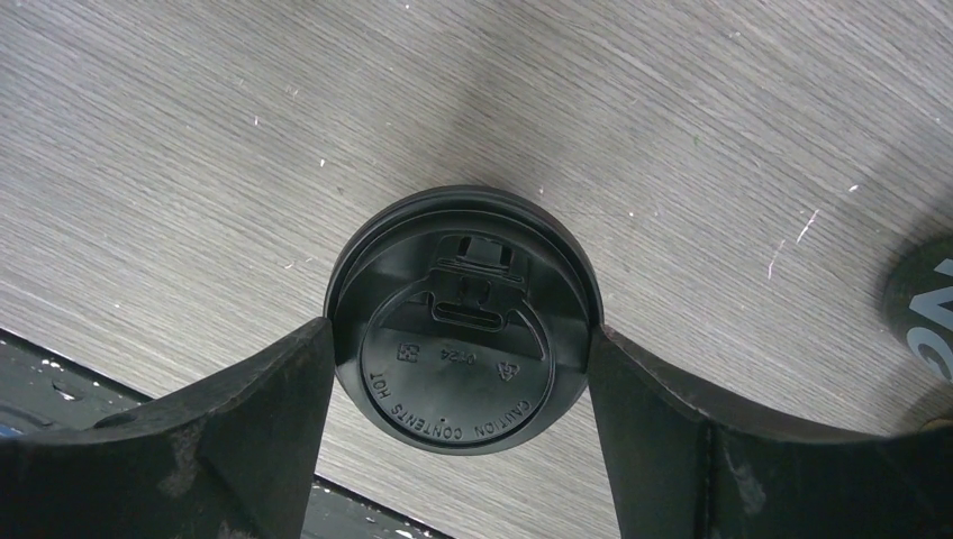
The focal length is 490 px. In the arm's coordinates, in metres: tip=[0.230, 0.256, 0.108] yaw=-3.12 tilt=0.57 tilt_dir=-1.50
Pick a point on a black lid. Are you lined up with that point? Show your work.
Black lid: at (464, 302)
Spot straight below the gripper: (460, 334)
Offset right in the image ≈ 0.001 m
Offset up in the image ≈ 0.014 m
Image right, in the arm's axes = (cos(yaw), sin(yaw)) = (cos(-3.12), sin(-3.12)) = (-1.000, -0.022)
Image up, in the arm's axes = (-sin(yaw), cos(yaw)) = (0.022, -1.000)
Move = offset right * image right + offset up * image up = 0.001 * (-1.000, -0.022) + 0.014 * (0.022, -1.000) = (-0.001, -0.014) m
Goal = tip + move = (0.230, 0.256) + (-0.001, -0.014) = (0.229, 0.242) m
Distance to move = sqrt((-0.001)^2 + (-0.014)^2) = 0.014 m
Lined up (within 0.02 m)? 0.014 < 0.02, so yes
